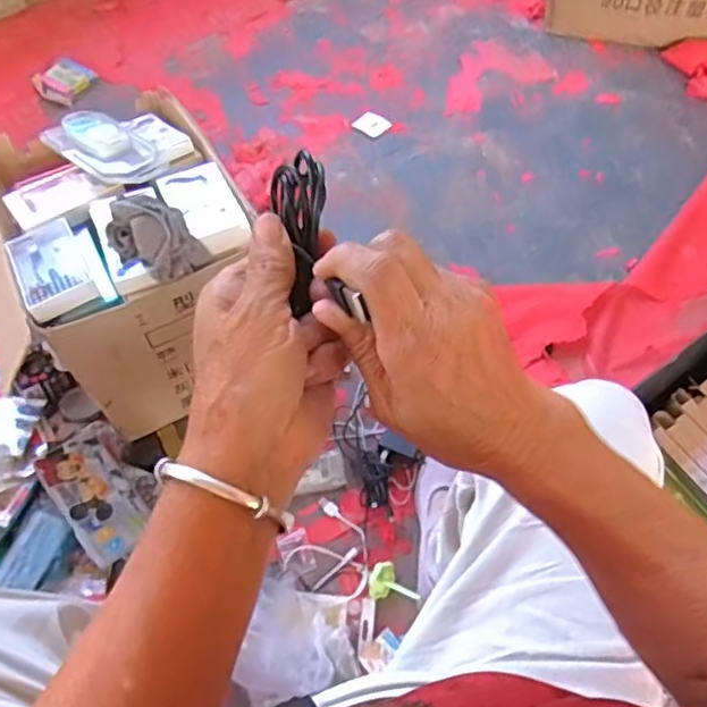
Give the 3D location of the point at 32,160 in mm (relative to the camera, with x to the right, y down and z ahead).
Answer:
(-477, -287, 1003)

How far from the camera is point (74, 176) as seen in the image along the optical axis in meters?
0.95

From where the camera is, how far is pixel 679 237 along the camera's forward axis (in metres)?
1.12

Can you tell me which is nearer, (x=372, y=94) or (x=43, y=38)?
(x=372, y=94)

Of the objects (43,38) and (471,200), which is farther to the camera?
(43,38)

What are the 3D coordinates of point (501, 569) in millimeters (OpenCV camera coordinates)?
(110, 160, 493)

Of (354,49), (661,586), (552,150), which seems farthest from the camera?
(354,49)

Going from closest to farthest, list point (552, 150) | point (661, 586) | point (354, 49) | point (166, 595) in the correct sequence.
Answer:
point (166, 595), point (661, 586), point (552, 150), point (354, 49)

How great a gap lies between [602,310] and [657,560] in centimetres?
82.8

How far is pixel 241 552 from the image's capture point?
0.872 feet

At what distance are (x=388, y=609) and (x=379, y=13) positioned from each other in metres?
1.26

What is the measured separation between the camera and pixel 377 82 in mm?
1368

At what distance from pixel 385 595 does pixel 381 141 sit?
848 millimetres

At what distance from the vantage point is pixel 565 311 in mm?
1044

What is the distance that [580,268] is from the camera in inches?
44.51

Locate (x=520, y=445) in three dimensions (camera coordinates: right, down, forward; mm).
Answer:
(70, 39, 278)

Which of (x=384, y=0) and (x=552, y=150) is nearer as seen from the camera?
(x=552, y=150)

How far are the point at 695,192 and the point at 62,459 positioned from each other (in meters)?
1.11

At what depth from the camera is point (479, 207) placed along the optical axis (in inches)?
47.55

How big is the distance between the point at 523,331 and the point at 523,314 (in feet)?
0.10

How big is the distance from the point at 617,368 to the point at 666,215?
12.40 inches

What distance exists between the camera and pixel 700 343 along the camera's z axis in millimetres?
850

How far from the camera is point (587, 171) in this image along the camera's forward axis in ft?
4.01
